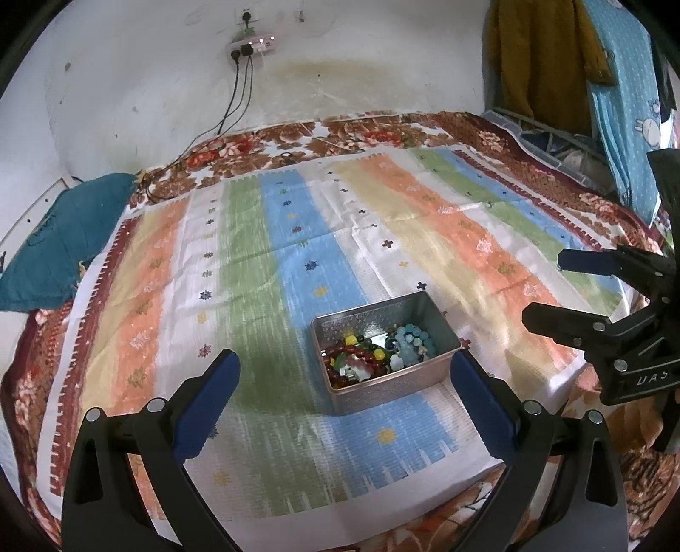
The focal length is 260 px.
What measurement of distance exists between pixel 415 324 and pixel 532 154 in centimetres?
115.8

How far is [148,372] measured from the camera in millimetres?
282

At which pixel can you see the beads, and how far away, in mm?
(376,355), 308 mm

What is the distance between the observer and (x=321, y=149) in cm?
82.5

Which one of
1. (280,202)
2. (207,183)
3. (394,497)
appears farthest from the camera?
(207,183)

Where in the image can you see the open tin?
(385,384)

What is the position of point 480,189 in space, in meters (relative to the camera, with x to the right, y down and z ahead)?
(0.390, -0.262, 0.648)

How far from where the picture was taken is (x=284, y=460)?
214 millimetres

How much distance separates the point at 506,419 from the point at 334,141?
3.185ft

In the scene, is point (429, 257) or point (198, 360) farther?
point (429, 257)

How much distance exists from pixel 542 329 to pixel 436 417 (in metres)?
0.183

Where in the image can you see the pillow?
(55, 238)

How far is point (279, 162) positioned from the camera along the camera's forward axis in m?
0.778

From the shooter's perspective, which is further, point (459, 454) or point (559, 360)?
point (559, 360)

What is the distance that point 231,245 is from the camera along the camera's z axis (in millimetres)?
485

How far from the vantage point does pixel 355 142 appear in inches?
33.58

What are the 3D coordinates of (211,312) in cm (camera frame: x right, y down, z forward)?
(-20.5, 4.9, 36.4)

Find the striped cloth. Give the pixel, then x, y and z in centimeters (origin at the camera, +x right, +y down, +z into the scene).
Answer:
(272, 263), at (-12.5, -2.9, 44.4)

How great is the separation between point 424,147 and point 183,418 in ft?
3.373

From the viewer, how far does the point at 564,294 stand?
35.5 centimetres

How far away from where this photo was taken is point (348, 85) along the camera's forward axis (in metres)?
0.860
